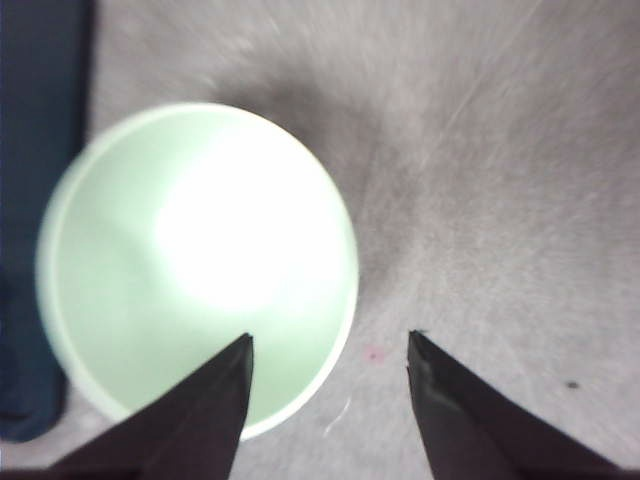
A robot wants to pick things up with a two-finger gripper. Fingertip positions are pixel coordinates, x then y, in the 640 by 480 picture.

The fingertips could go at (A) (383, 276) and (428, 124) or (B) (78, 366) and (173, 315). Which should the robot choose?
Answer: B

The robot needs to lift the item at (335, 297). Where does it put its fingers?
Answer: [[91, 138], [180, 223]]

